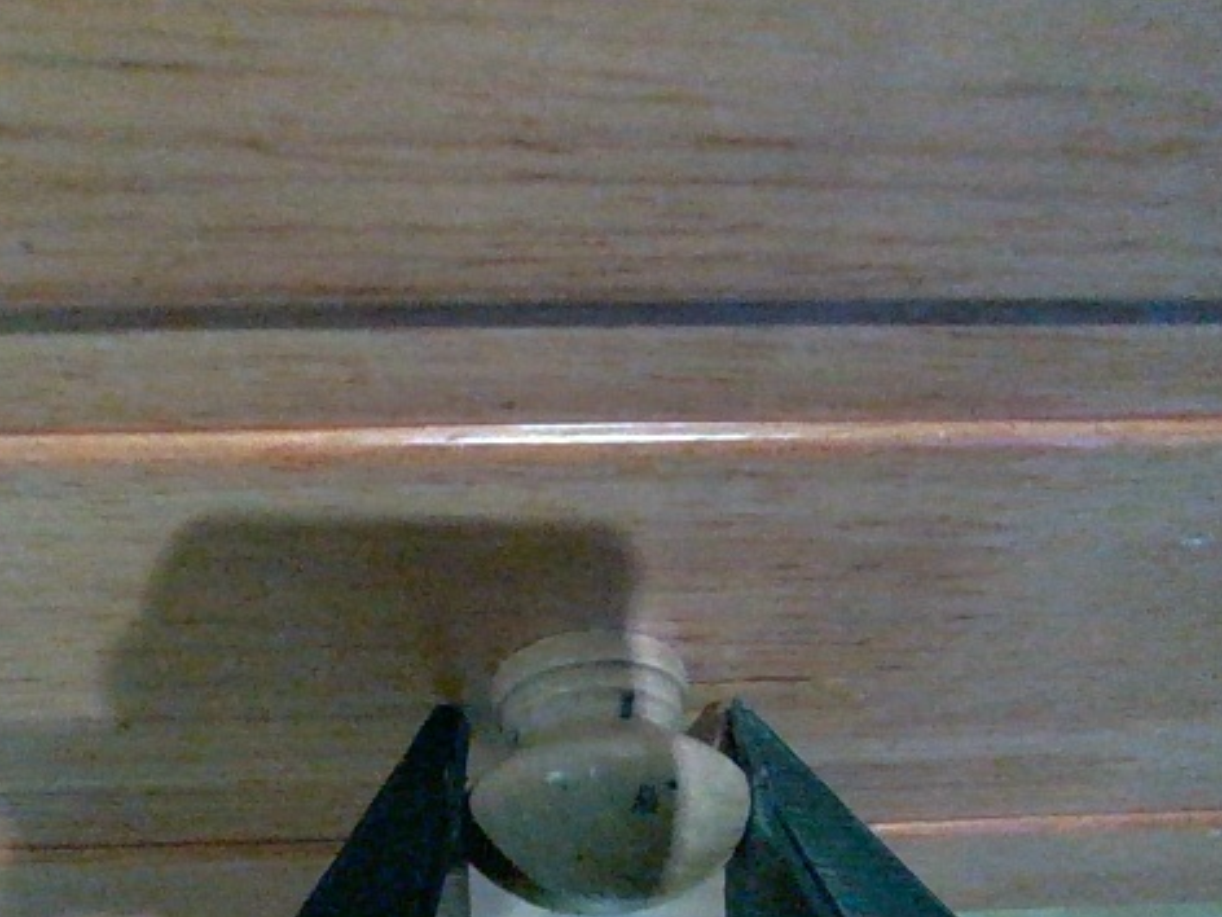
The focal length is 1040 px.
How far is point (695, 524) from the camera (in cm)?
7.9
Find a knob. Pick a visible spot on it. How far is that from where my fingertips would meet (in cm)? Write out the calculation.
Where the fingertips would meet: pixel (586, 748), depth ~ 10.2 cm
Knob: pixel (607, 806), depth ~ 8.1 cm
Ahead = object depth - fingertip depth = 8.1 - 10.2 = -2.1 cm
Right of the fingertips ~ 0.0 cm
Down from the fingertips ~ 0.0 cm
Straight-line distance = sqrt(ahead**2 + right**2 + down**2) = sqrt((-2.1)**2 + 0.0**2 + 0.0**2) = 2.1 cm
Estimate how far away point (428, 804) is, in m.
0.080
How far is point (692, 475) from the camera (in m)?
0.074
